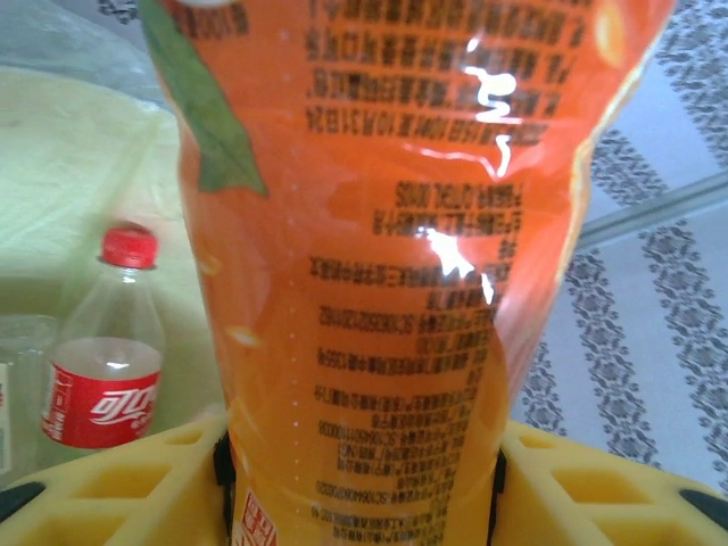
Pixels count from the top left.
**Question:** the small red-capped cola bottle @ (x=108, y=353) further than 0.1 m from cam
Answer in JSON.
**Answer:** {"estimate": true}

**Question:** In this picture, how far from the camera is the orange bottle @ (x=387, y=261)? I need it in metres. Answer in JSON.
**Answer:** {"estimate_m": 0.055}

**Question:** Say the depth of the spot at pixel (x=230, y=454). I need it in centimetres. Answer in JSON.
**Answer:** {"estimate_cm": 8.2}

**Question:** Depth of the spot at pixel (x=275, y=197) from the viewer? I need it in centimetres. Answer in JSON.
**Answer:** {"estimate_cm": 5.6}

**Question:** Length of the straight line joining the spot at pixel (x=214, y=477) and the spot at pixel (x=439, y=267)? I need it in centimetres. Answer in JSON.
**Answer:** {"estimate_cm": 5.3}

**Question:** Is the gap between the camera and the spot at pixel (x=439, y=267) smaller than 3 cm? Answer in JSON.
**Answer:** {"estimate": false}

